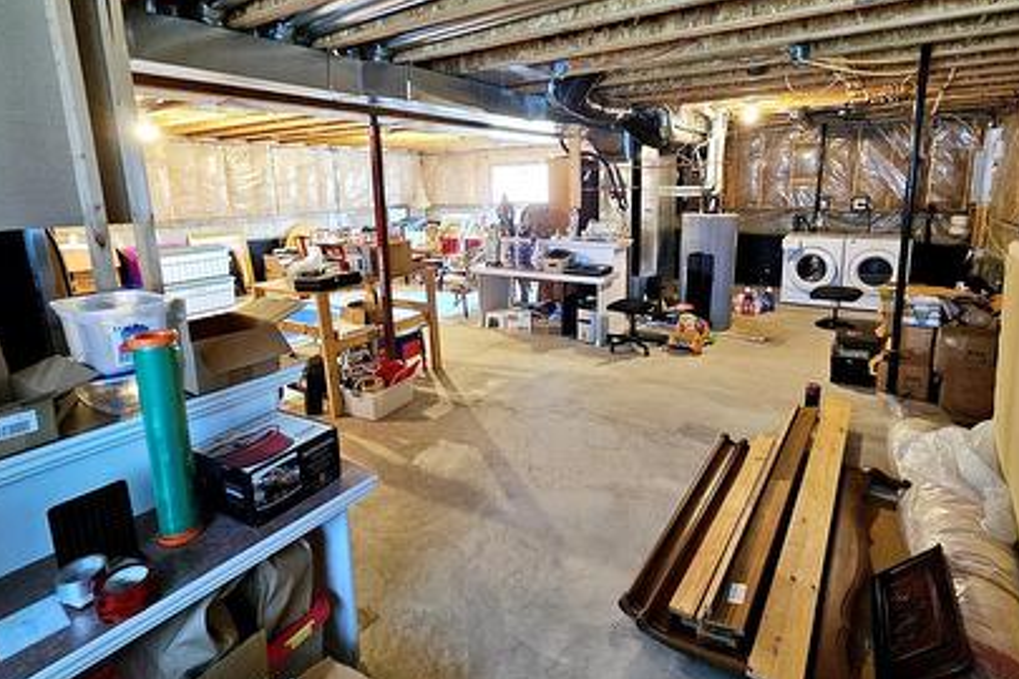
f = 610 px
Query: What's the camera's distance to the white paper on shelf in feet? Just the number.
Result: 3.9
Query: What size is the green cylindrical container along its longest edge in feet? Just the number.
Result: 1.5
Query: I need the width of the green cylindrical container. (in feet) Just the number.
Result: 0.3
